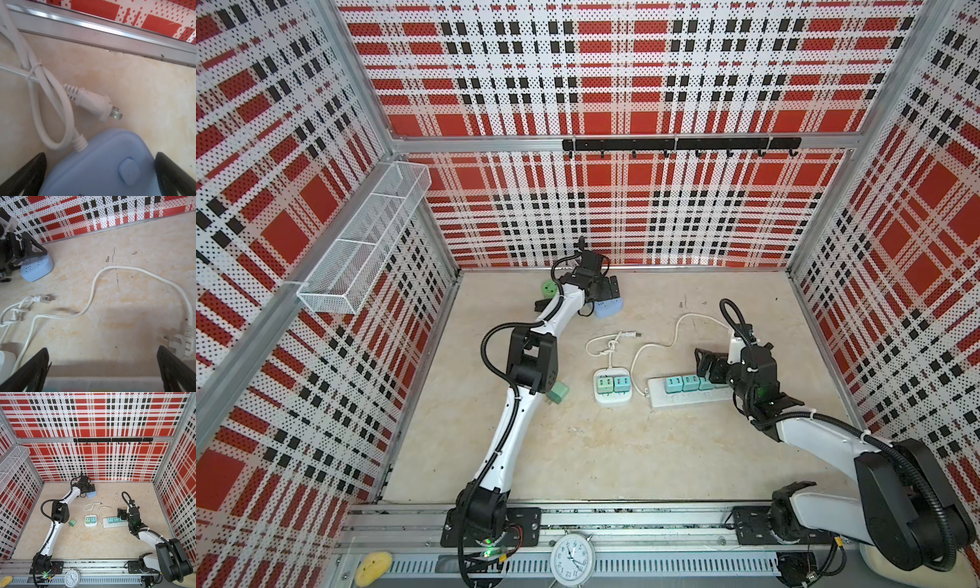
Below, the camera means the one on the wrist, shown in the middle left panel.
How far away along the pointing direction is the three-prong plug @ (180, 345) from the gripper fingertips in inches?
1.6
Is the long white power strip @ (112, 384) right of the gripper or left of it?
right
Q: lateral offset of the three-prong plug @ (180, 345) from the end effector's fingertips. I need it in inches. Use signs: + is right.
4.4
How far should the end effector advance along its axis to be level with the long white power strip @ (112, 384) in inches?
0.6
